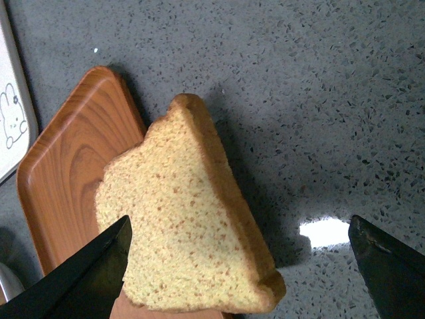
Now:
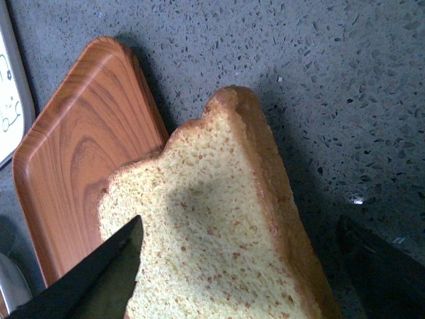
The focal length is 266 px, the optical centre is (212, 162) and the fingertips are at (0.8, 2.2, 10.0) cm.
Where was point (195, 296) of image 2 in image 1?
[168, 243]
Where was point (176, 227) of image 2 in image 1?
[153, 193]
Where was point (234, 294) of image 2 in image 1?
[193, 232]
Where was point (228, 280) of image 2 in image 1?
[189, 223]
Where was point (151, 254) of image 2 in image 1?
[137, 220]
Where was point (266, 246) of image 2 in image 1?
[208, 190]
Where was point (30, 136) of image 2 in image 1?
[34, 148]
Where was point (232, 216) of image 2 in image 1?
[188, 176]
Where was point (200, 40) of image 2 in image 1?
[170, 66]
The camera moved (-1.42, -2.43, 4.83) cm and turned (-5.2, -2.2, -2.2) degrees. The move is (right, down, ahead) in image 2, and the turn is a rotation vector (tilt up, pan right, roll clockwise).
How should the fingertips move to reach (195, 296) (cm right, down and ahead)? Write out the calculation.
In image 1: (168, 243)
Lens distortion: small
Corrected for the turn = (168, 243) rotated by (5.2, 2.2, 2.2) degrees = (177, 215)
Disparity in y = 215 − 296 = -81 px
Pixels from centre = 215 − 162 = 53 px
Depth = (focal length × move down − pixels from centre × move ahead) ÷ disparity = (266 × (-2.43) − 53 × 4.83) ÷ (-81) = (-646.38 − 255.99) ÷ (-81) = -902.37 ÷ (-81) = 11.1 cm
Right of the camera = (x − centre x) × depth ÷ focal length = (195 − 212) × 11.1 ÷ 266 = -0.7 cm
Down from the camera = (y − centre y) × depth ÷ focal length = (296 − 162) × 11.1 ÷ 266 = 5.6 cm
Offset = (right, down, depth) − fingertips = (-0.7, 5.6, 11.1) − (0.8, 2.2, 10.0) = (-1.5, 3.4, 1.1) cm
Between the fingers? no
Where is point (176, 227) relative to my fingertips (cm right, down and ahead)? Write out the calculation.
In image 1: (153, 193)
Lens distortion: small
Corrected for the turn = (153, 193) rotated by (5.2, 2.2, 2.2) degrees = (163, 167)
Disparity in y = 167 − 227 = -60 px
Pixels from centre = 167 − 162 = 5 px
Depth = (focal length × move down − pixels from centre × move ahead) ÷ disparity = (266 × (-2.43) − 5 × 4.83) ÷ (-60) = (-646.38 − 24.15) ÷ (-60) = -670.53 ÷ (-60) = 11.2 cm
Right of the camera = (x − centre x) × depth ÷ focal length = (176 − 212) × 11.2 ÷ 266 = -1.5 cm
Down from the camera = (y − centre y) × depth ÷ focal length = (227 − 162) × 11.2 ÷ 266 = 2.7 cm
Offset = (right, down, depth) − fingertips = (-1.5, 2.7, 11.2) − (0.8, 2.2, 10.0) = (-2.3, 0.5, 1.2) cm
Between the fingers? maybe
